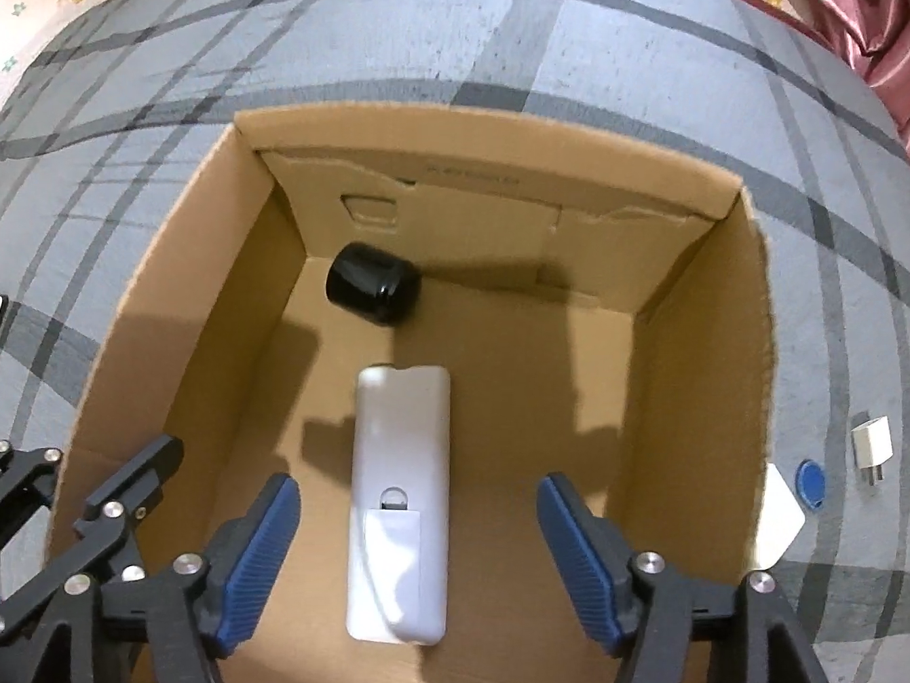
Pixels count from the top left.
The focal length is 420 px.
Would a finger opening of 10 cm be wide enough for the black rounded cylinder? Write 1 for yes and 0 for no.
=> 1
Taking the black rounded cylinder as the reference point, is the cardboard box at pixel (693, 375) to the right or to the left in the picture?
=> Right.
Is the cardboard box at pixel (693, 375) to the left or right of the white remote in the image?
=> Right.
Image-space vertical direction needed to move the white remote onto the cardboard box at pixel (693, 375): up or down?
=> Up.
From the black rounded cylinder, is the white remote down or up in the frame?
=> Down.
